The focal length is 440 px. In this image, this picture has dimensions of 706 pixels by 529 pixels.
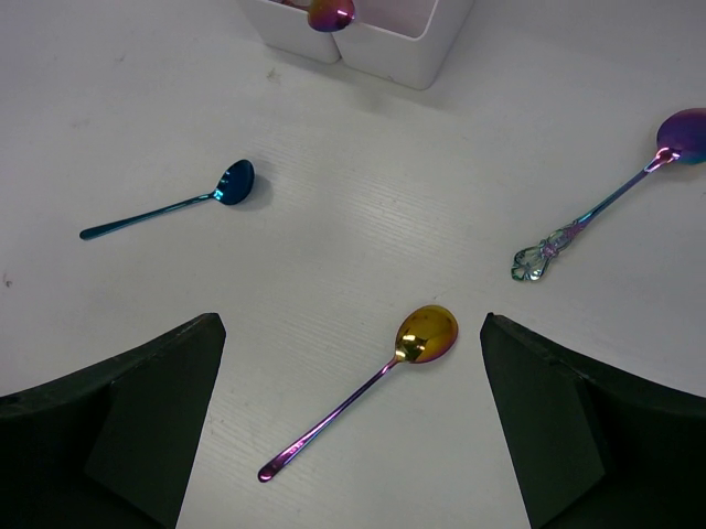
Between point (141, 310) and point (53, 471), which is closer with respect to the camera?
point (53, 471)

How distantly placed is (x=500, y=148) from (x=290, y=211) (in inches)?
7.48

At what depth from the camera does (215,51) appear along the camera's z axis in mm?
456

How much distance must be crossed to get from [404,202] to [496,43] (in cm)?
16.6

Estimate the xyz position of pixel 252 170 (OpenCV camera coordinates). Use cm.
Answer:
(-8.8, -8.4, 39.5)

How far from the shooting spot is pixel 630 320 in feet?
1.035

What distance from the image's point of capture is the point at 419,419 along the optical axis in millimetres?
336

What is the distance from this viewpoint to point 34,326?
1.443 feet

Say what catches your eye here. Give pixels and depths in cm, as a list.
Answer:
- gold-bowled spoon [375,380]: 34.3 cm
- ornate handle [601,204]: 32.6 cm
- blue spoon [177,204]: 42.7 cm

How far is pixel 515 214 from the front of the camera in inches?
13.79

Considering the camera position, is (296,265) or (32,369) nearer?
(296,265)

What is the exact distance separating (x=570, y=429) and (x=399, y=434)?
27.0cm

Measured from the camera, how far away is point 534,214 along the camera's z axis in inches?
13.65

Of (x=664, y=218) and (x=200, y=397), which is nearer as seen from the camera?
(x=200, y=397)

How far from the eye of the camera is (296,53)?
428 mm

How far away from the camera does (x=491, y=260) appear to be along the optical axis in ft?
1.140

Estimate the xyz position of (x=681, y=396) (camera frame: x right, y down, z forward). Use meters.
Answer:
(0.058, 0.023, 0.075)

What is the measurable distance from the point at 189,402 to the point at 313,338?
0.818 feet
